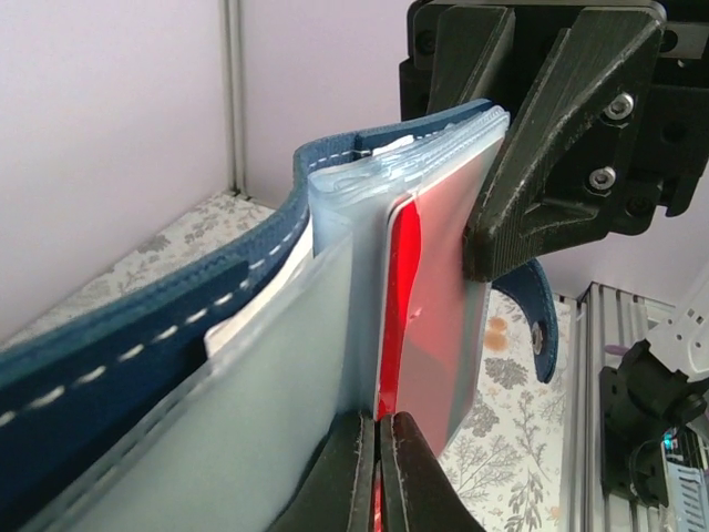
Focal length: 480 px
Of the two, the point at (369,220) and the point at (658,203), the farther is the point at (658,203).
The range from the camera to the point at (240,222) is 89.4 cm.
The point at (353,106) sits 84.4 cm from the camera.
